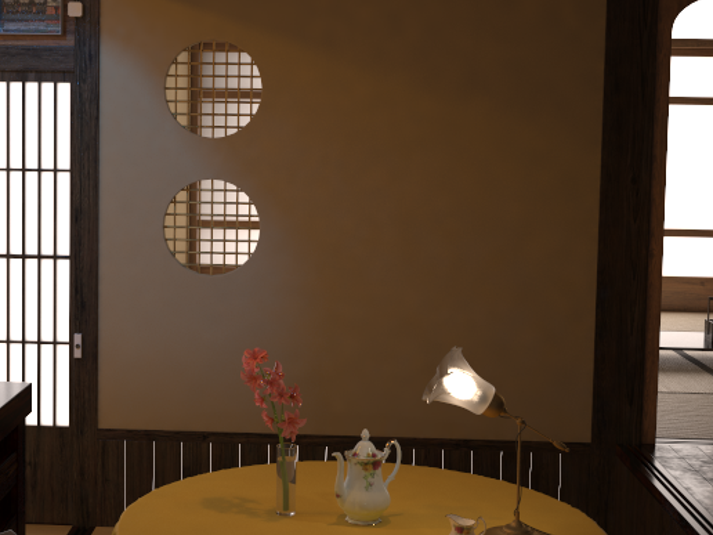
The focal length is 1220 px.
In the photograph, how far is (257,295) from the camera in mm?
5297

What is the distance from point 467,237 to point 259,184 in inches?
36.2

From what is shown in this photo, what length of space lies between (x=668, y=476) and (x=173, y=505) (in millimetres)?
2255

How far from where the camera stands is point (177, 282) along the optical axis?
528cm

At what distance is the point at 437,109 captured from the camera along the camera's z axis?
5227 mm

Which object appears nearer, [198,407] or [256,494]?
[256,494]

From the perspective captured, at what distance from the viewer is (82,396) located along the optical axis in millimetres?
5320

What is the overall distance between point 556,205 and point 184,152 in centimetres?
160

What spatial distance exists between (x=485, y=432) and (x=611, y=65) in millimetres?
1647

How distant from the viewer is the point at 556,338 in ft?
17.5

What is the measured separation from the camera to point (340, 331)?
532 centimetres

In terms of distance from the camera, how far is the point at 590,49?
205 inches

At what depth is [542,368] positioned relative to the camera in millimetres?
5355

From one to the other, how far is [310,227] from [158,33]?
3.46ft

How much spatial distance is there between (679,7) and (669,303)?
15.5 feet

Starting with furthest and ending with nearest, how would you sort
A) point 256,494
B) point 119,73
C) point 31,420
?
point 31,420 > point 119,73 > point 256,494

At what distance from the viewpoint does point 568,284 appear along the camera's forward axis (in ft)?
17.5

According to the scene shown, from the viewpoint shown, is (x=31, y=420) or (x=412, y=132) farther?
(x=31, y=420)

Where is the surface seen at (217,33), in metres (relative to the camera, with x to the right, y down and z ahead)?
(-0.59, -1.00, 5.17)

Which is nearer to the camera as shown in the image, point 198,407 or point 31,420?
point 198,407

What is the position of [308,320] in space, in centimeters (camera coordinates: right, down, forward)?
(-21, 23, 531)

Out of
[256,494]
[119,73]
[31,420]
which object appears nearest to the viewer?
[256,494]

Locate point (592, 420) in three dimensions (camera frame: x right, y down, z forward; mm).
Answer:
(1004, 655, 5376)
